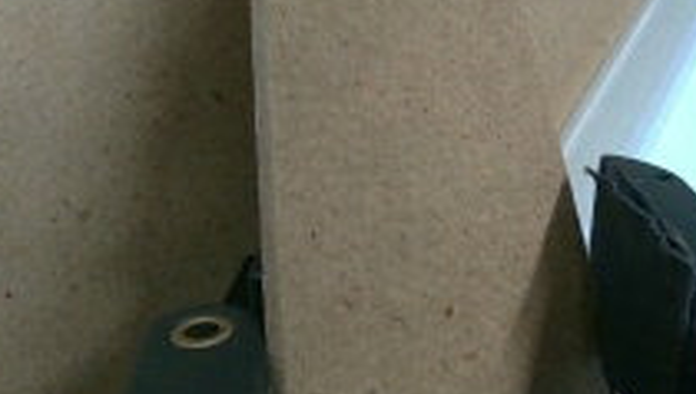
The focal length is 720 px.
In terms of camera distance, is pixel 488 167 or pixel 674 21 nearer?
pixel 488 167

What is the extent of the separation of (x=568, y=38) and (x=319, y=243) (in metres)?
0.146

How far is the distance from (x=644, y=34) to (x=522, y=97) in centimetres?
13.7

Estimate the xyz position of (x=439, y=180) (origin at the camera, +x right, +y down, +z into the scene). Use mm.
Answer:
(11, -2, 86)

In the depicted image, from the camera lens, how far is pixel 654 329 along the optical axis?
0.074 m

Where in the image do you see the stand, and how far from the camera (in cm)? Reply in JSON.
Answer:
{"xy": [409, 206], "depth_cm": 8.3}

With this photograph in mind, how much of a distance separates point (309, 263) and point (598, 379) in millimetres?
38

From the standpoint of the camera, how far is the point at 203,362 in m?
0.068

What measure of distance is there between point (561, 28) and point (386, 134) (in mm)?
132

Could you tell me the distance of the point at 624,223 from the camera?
82 mm

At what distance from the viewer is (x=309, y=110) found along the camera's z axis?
0.083m

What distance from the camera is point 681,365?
6.9 cm

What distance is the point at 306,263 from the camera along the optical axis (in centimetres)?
7.6

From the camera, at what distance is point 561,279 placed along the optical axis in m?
0.087

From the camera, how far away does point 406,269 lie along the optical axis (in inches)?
3.14

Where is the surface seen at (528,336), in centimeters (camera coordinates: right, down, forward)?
(2.1, 1.6, 8.3)

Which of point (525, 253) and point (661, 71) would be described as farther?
point (661, 71)

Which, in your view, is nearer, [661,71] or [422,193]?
[422,193]
